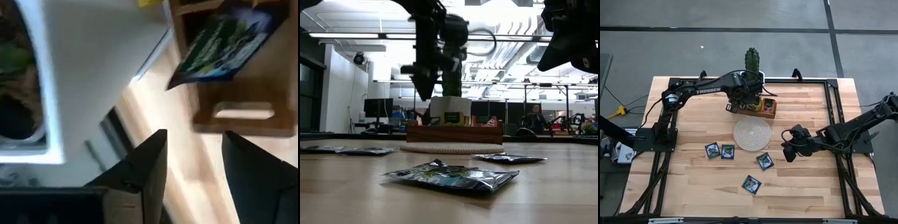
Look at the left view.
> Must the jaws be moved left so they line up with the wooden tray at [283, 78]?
no
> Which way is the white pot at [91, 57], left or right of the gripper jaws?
left
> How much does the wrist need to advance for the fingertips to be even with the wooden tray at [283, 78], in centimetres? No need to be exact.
approximately 7 cm
